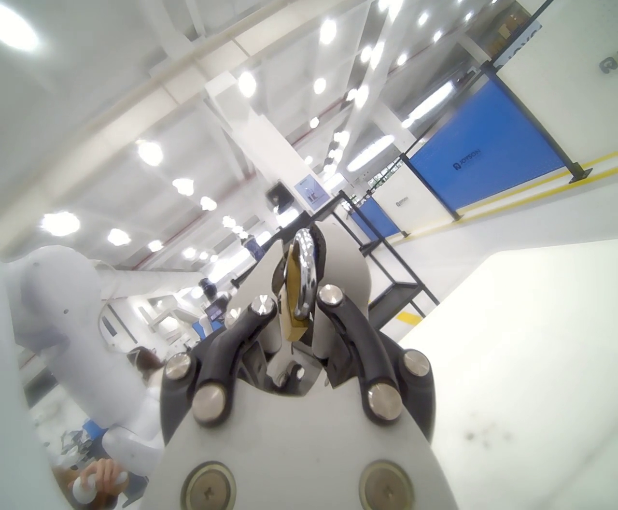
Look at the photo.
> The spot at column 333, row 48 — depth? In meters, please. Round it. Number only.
4.7
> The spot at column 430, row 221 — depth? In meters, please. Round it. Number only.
3.1
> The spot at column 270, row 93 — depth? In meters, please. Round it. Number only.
4.7
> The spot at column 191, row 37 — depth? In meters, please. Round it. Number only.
3.5
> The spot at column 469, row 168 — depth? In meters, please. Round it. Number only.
2.3
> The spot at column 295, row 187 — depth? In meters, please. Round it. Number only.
4.6
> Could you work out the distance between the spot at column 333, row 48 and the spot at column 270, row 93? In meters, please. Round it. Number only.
1.7
